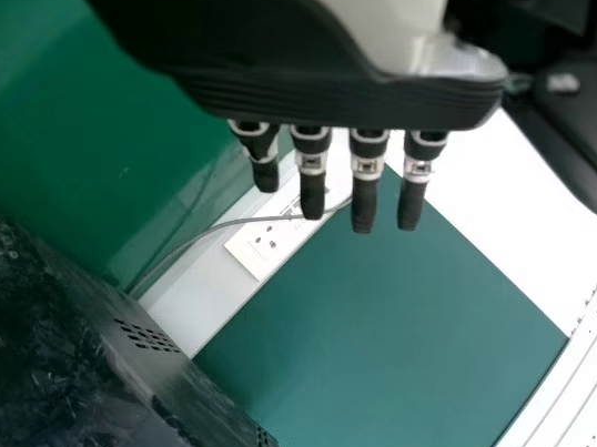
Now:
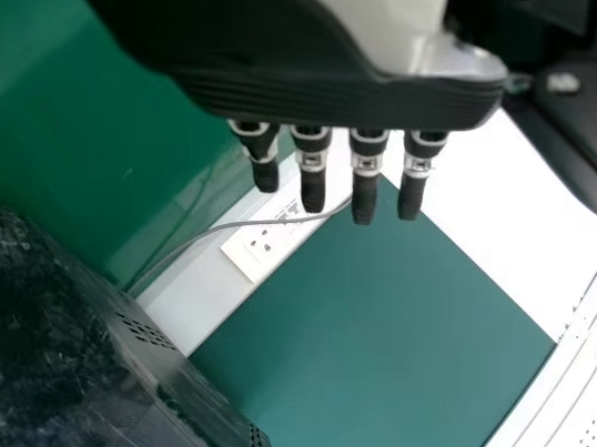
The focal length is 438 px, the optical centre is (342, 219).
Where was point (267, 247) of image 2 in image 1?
[273, 244]
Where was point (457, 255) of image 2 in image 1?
[468, 249]
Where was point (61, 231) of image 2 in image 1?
[55, 234]
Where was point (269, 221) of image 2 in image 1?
[273, 217]
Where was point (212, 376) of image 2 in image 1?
[218, 377]
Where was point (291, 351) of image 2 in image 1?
[298, 349]
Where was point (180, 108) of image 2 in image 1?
[177, 102]
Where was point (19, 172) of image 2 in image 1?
[6, 176]
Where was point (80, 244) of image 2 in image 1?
[76, 247]
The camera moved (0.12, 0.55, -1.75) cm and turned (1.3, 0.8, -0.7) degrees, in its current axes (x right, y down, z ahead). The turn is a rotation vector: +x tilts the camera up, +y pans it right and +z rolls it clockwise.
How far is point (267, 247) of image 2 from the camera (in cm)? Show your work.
Same point in image 1: (273, 244)
Lens distortion: small
With the camera's turn undone = (273, 244) rotated by (-1.3, -0.8, 0.7) degrees = (266, 253)
Parallax in y = 253 - 247 = 6 px, too small to triangulate
Depth ≈ 56.4 cm
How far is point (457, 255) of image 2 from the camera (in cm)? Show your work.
Same point in image 1: (468, 249)
Lens distortion: small
With the camera's turn undone = (468, 249) rotated by (-1.3, -0.8, 0.7) degrees = (461, 260)
Parallax in y = 260 - 255 = 5 px, too small to triangulate
Depth ≈ 62.7 cm
